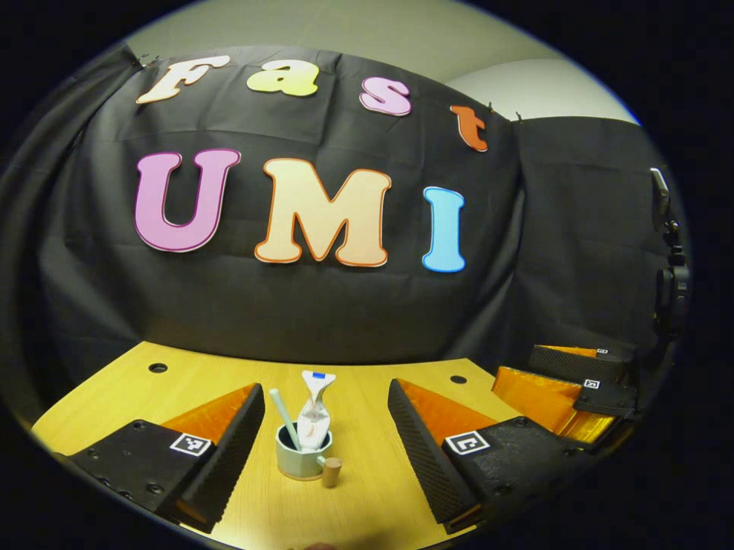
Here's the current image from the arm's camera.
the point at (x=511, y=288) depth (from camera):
88.0 centimeters
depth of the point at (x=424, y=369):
70.5 centimeters
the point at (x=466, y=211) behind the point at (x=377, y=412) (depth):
29.2 centimeters
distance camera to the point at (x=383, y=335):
71.4 centimeters
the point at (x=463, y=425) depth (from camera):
8.7 centimeters
